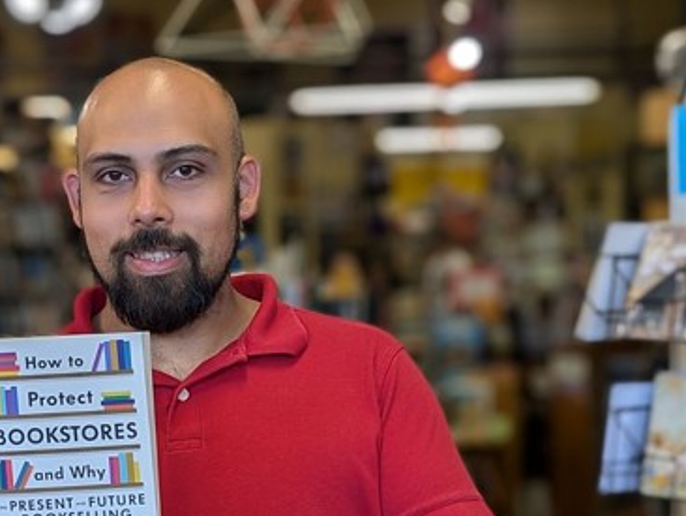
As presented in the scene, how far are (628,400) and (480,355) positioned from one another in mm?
9016

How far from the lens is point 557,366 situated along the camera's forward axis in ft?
32.4

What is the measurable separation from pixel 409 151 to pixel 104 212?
1383 centimetres

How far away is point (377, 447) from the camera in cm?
204

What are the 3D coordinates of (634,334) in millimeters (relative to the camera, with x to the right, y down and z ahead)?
(582, 156, 3143)

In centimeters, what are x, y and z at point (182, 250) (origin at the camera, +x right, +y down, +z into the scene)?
(-21, -1, 199)

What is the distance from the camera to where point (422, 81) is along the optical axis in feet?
40.0

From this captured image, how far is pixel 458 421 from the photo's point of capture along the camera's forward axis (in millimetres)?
9590

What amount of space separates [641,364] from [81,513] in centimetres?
593

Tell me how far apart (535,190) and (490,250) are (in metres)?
0.75

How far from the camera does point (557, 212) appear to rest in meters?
15.0

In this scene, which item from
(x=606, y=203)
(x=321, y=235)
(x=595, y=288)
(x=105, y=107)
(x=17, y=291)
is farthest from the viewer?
(x=606, y=203)

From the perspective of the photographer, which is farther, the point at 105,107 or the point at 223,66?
the point at 223,66

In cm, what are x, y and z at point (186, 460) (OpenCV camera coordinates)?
(-21, 27, 200)

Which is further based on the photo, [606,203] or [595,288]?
[606,203]

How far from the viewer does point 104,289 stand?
2.12 m

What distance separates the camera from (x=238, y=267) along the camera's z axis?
4.08m

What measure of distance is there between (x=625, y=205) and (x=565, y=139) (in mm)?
3197

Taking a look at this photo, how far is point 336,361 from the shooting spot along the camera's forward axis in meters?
2.10

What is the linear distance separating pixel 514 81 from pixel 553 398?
4.74 m

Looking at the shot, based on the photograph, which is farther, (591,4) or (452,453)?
(591,4)

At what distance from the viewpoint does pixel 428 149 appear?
15.6m

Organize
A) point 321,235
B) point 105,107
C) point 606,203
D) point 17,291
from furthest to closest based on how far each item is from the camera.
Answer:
point 606,203 → point 321,235 → point 17,291 → point 105,107
